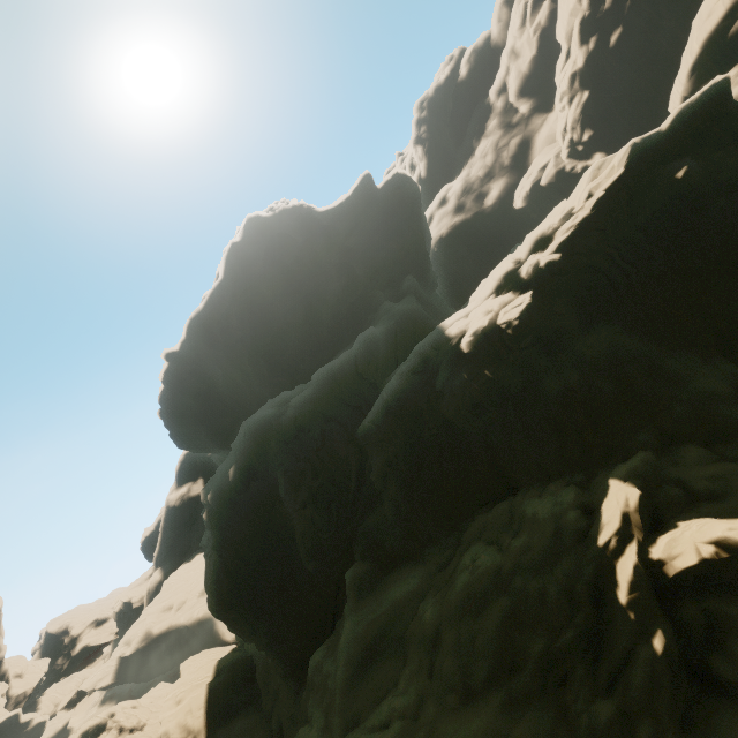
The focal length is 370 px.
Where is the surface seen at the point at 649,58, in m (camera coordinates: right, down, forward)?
(35.79, -39.61, 47.03)

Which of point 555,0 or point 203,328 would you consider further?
point 555,0

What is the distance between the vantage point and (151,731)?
45.3 m

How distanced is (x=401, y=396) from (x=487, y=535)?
29.7 feet

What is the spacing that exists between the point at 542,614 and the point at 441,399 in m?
11.2

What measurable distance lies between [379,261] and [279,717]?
4749 cm

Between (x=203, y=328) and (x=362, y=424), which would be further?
(x=203, y=328)

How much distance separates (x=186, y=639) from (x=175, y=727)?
49324 millimetres

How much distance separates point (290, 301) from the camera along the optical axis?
142 ft

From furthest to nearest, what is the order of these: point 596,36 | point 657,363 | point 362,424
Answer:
1. point 596,36
2. point 362,424
3. point 657,363

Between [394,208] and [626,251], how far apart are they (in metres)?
35.4

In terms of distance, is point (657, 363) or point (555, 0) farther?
point (555, 0)

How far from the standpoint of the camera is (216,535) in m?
26.5

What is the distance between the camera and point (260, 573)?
26766 mm

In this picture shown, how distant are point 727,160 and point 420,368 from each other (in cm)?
1753

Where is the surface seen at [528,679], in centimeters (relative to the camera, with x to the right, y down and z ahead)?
(560, 1090, 1295)

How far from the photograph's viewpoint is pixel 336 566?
27.8m

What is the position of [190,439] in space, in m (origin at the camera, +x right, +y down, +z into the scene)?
(-25.80, 10.27, 53.44)

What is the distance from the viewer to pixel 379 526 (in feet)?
81.4

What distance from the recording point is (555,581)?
13.7m

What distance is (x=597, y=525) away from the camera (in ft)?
44.2

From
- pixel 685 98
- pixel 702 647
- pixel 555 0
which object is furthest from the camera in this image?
pixel 555 0

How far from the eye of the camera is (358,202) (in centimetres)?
4806
